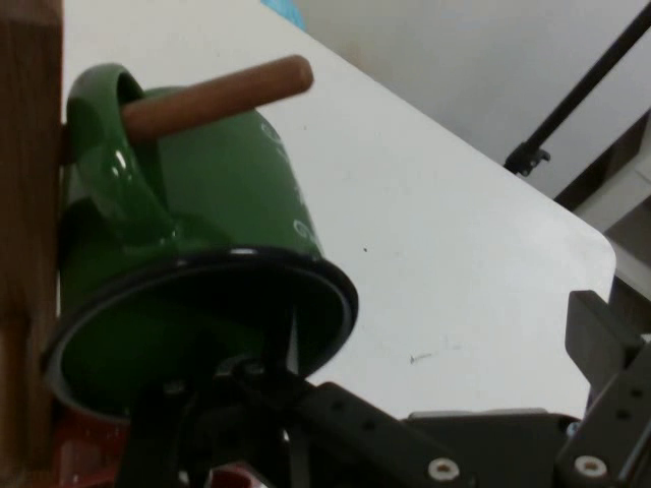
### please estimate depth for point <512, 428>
0.112 meters

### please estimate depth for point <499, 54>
0.964 meters

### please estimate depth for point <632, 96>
0.889 meters

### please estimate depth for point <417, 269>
0.512 meters

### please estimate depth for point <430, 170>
0.579 meters

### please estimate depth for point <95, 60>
0.504 meters

